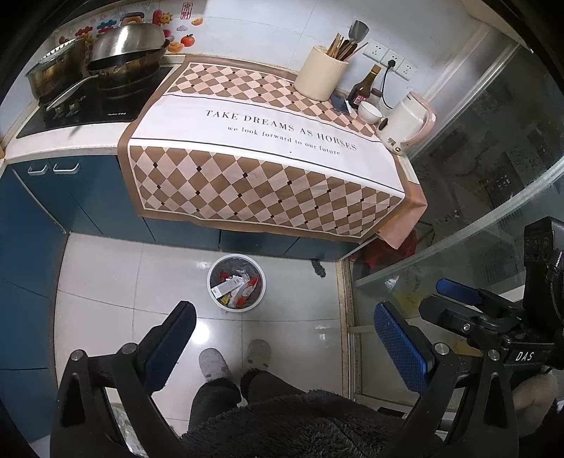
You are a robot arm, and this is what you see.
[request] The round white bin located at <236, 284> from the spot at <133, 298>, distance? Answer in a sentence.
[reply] Measured in 3D, the distance from the round white bin located at <236, 284> to the spot at <133, 298> is 0.577 m.
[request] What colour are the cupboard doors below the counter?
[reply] Dark blue
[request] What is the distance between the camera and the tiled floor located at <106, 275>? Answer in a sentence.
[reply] Relative to the camera, the tiled floor located at <106, 275> sits at a depth of 0.875 m.
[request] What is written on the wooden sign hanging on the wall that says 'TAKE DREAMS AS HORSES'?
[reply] Those words aren't on a wooden sign on the wall; they're printed on the cloth covering the counter.
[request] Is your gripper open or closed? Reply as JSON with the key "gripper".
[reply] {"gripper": "open"}
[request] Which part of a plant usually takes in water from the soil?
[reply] The roots
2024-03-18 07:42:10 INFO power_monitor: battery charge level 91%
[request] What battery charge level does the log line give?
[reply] 91%
